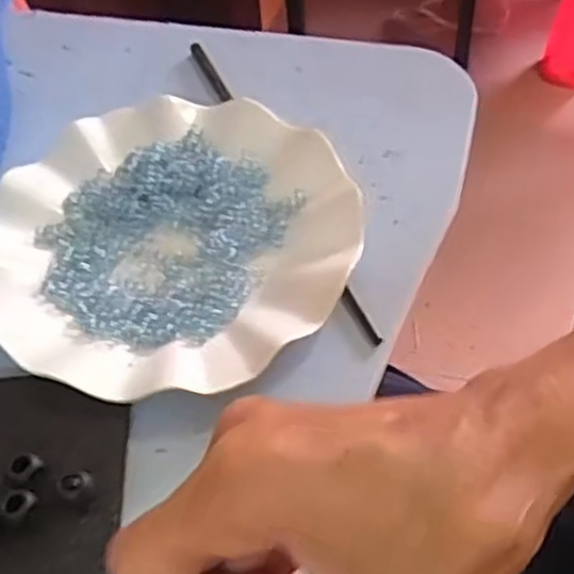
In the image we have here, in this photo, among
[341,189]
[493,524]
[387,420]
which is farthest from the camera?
[341,189]

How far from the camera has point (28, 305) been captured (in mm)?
371

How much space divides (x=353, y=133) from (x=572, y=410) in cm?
27.4

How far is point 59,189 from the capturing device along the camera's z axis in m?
0.422

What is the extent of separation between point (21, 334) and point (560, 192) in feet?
4.329

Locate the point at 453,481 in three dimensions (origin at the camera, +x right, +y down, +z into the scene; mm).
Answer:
(41, 48, 191)

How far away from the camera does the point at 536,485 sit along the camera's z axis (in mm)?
191

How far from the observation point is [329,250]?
37.2 cm

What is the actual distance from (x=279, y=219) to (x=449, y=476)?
226 millimetres

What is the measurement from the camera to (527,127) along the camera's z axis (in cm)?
155.6

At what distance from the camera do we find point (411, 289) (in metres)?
0.379

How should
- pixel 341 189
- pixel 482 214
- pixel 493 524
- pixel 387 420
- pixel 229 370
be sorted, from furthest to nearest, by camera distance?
pixel 482 214
pixel 341 189
pixel 229 370
pixel 387 420
pixel 493 524

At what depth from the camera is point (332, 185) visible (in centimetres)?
39.8

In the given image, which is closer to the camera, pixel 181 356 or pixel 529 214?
pixel 181 356

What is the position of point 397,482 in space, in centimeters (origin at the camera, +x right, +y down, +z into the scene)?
(2.7, 4.8, 19.0)

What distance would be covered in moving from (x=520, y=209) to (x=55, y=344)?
4.014 feet

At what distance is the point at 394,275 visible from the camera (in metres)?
0.384

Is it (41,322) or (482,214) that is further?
(482,214)

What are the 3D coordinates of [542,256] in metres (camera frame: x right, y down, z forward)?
(0.450, -0.053, 1.390)

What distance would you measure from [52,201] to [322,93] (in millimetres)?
166

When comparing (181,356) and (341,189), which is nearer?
(181,356)

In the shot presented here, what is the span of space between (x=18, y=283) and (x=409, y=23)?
1.625 m

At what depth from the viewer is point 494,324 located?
1254 mm
